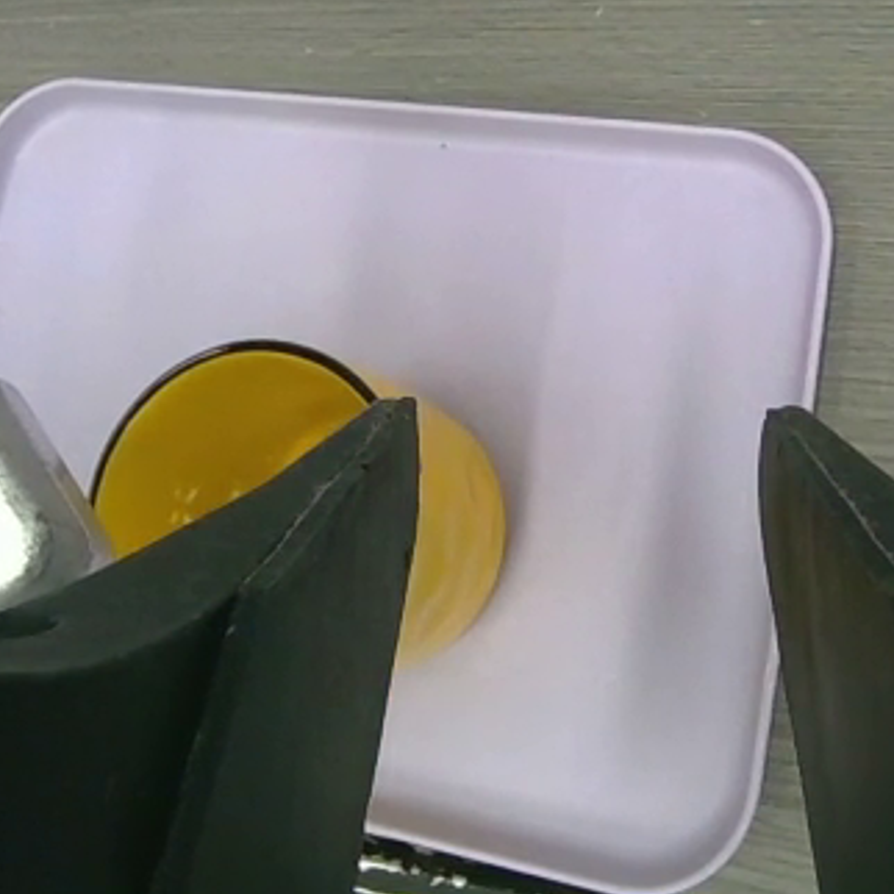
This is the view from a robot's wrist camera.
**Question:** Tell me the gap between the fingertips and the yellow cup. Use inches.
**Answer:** ~6.8 inches

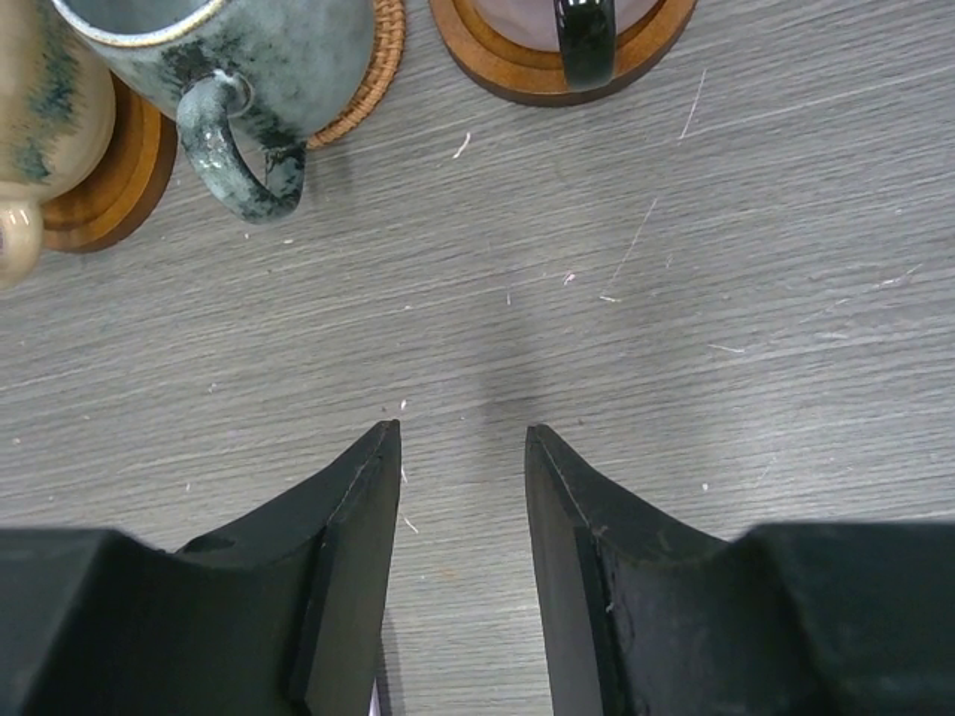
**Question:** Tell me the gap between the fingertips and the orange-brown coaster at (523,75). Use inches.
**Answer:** ~6.1 inches

